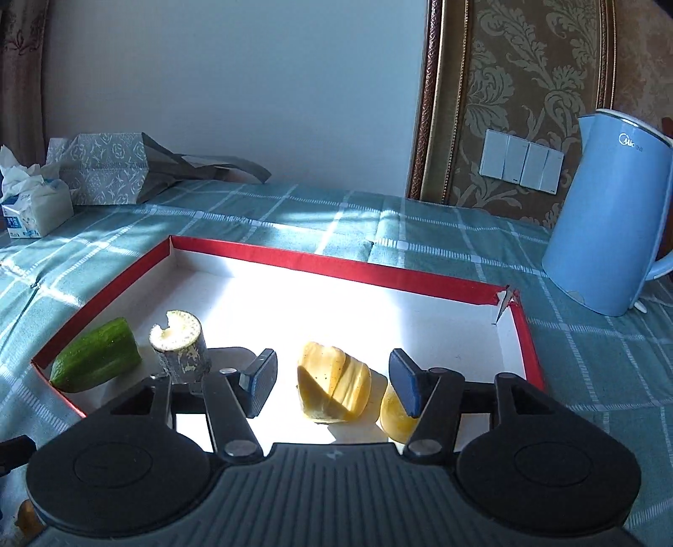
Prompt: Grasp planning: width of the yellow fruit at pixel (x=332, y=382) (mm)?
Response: 42mm

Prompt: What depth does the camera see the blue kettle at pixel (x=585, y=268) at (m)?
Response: 0.279m

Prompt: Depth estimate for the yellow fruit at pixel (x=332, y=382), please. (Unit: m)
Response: 0.166m

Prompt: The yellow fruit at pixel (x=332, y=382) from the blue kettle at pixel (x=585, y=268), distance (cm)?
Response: 32.1cm

